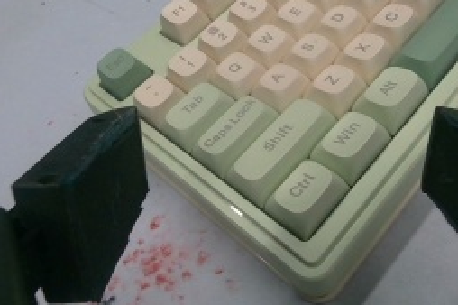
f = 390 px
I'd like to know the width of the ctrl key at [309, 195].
22 millimetres.
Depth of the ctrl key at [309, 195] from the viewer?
119 millimetres.
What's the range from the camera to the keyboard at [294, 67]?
152 millimetres.
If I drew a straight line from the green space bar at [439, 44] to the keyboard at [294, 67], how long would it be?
53 millimetres.
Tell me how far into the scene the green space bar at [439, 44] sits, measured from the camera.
140 millimetres.
